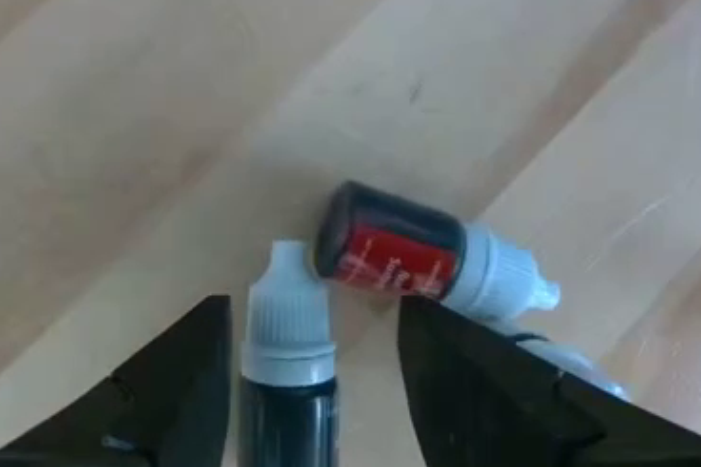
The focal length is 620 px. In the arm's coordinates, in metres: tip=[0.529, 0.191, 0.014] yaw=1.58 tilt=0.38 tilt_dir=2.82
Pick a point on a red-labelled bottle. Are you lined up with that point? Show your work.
Red-labelled bottle: at (397, 246)
Going straight down, the gripper lands at: (324, 328)
Offset right in the picture ~ 0.012 m
Offset up in the picture ~ 0.015 m
Picture right, in the arm's axes = (cos(yaw), sin(yaw)) = (cos(1.58), sin(1.58)) = (-0.009, 1.000)
Picture up, in the arm's axes = (-sin(yaw), cos(yaw)) = (-1.000, -0.009)
Move = offset right * picture right + offset up * picture up = 0.012 * (-0.009, 1.000) + 0.015 * (-1.000, -0.009) = (-0.015, 0.012) m
Goal = tip + move = (0.529, 0.191) + (-0.015, 0.012) = (0.514, 0.203) m
Distance to move = sqrt((-0.015)**2 + 0.012**2) = 0.019 m
Lined up (within 0.02 m)? 0.019 < 0.02, so yes
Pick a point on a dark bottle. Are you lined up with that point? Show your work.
Dark bottle: at (288, 408)
Going straight down, the gripper lands at: (324, 328)
Offset right in the picture ~ -0.006 m
Offset up in the picture ~ -0.013 m
Picture right, in the arm's axes = (cos(yaw), sin(yaw)) = (cos(1.58), sin(1.58)) = (-0.009, 1.000)
Picture up, in the arm's axes = (-sin(yaw), cos(yaw)) = (-1.000, -0.009)
Move = offset right * picture right + offset up * picture up = -0.006 * (-0.009, 1.000) + (-0.013) * (-1.000, -0.009) = (0.013, -0.006) m
Goal = tip + move = (0.529, 0.191) + (0.013, -0.006) = (0.542, 0.185) m
Distance to move = sqrt(0.013**2 + (-0.006)**2) = 0.014 m
Lined up (within 0.02 m)? 0.014 < 0.02, so yes
